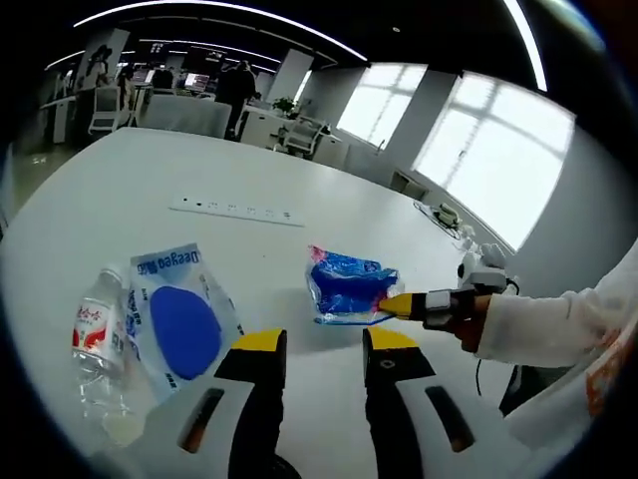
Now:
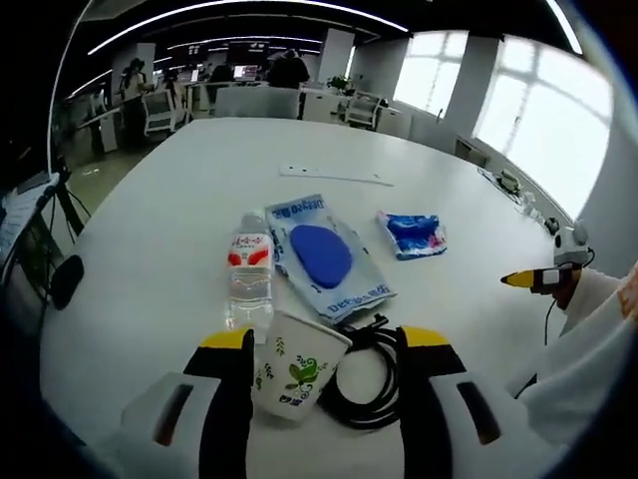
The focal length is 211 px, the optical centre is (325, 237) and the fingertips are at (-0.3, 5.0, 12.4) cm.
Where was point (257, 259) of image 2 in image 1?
[92, 341]
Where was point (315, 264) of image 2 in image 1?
[172, 345]
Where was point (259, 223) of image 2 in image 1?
[113, 283]
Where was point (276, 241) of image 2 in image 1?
[133, 308]
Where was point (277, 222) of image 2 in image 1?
[141, 279]
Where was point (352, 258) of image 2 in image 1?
[221, 340]
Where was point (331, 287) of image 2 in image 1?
[188, 379]
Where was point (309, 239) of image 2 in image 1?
[171, 309]
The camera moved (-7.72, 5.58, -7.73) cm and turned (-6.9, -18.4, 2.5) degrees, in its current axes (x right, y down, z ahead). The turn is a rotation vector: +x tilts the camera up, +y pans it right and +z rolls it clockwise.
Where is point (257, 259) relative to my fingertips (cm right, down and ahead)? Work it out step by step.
Match in image 1: (92, 341)
Lens distortion: too large to triangulate
Depth ≈ 20.7 cm
Right of the camera ≈ -6.9 cm
Down from the camera ≈ 2.2 cm
Offset = (right, down, depth) - fingertips = (-6.9, 2.2, 20.7) - (-0.3, 5.0, 12.4) = (-6.6, -2.8, 8.3) cm
Between the fingers? no
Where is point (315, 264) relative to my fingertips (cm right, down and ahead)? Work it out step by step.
Match in image 1: (172, 345)
Lens distortion: too large to triangulate
Depth ≈ 27.3 cm
Right of the camera = (x - centre x) · depth / focal length = (315 - 325) · 27.3 / 211 = -1.3 cm
Down from the camera = (y - centre y) · depth / focal length = (264 - 237) · 27.3 / 211 = 3.5 cm
Offset = (right, down, depth) - fingertips = (-1.3, 3.5, 27.3) - (-0.3, 5.0, 12.4) = (-1.0, -1.5, 14.9) cm
Between the fingers? no
